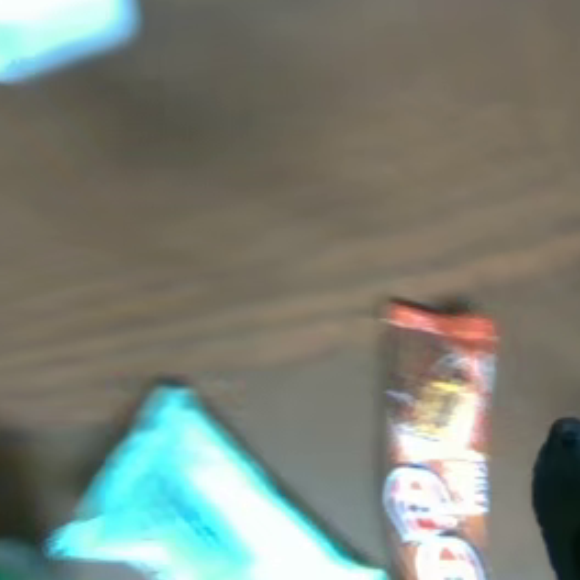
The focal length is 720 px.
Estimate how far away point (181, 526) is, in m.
0.324
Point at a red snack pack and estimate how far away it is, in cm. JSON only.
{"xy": [438, 343], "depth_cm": 37.0}
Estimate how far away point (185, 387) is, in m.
0.349
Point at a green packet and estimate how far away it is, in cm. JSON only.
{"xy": [185, 512], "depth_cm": 32.6}
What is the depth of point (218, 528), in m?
0.326
